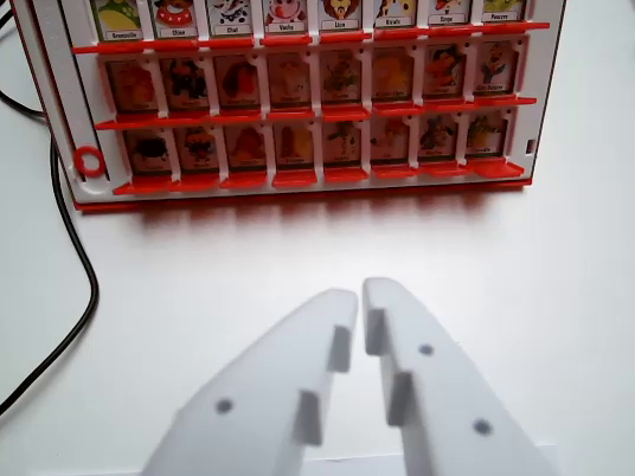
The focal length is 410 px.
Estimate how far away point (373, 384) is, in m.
0.240
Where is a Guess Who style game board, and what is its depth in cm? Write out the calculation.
Location: (198, 85)
Edge pixels: (39, 92), (547, 92)
Apparent span = 547 - 39 = 508 px
Real span ≈ 30.6 cm
Depth = focal length × real span / apparent span = 410 × 30.6 / 508 = 24.7 cm
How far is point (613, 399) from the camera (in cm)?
23.6
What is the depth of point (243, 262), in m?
0.269
